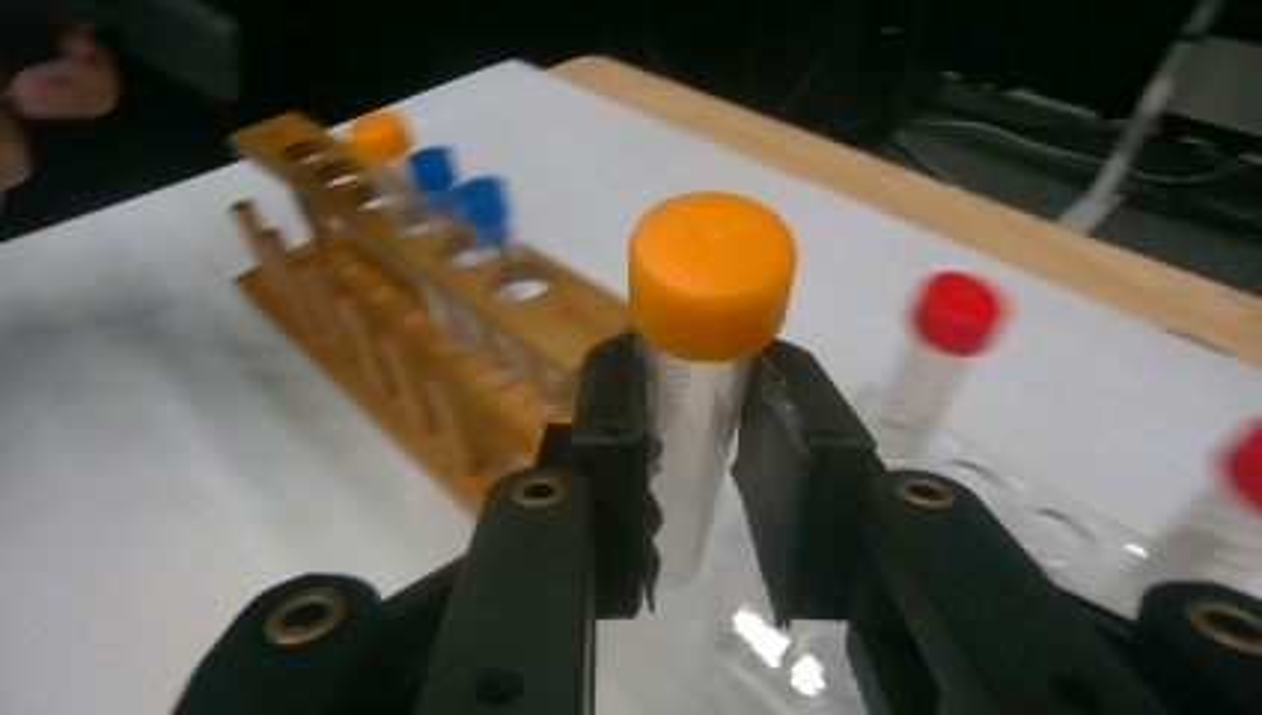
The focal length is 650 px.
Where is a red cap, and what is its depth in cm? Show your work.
Pixel: (962, 305)
Edge pixels: (938, 348), (973, 278)
Apparent size = √((973 - 938)² + (348 - 278)²) = 78 px
Actual size ≈ 2.0 cm
Distance from the camera = focal length × actual size / apparent size = 650 × 2.0 / 78 = 16.7 cm
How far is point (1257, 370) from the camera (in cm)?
30.7
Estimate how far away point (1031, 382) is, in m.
0.305
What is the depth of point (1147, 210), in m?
1.508
